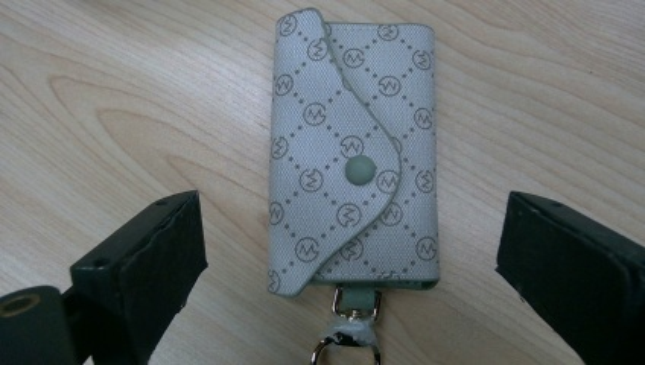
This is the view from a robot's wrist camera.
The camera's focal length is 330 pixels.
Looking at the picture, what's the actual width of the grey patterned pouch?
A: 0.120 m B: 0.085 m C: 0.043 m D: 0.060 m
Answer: D
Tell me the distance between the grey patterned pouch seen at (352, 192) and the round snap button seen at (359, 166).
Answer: 0.009 m
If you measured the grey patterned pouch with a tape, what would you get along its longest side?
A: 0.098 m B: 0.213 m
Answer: A
